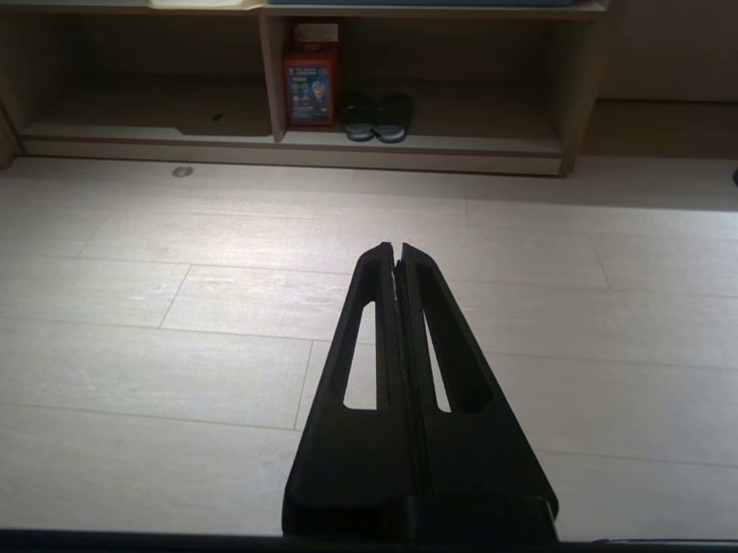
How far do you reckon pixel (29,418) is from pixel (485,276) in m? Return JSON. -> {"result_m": 0.93}
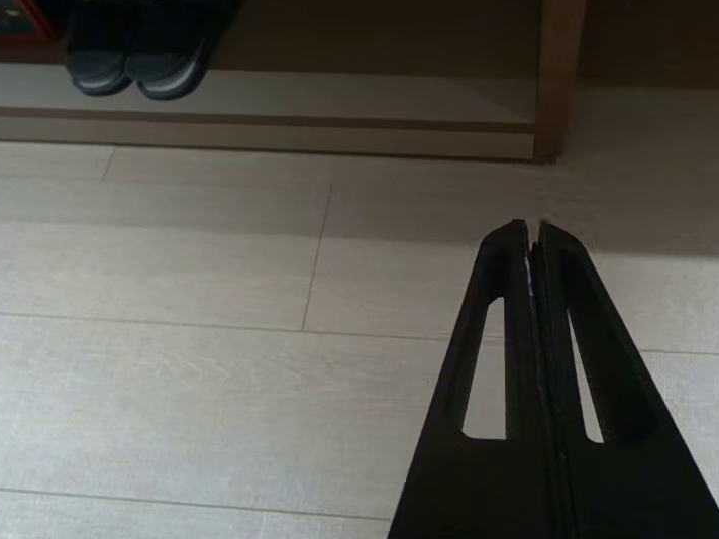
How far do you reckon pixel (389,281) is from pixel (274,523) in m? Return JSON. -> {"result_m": 0.29}
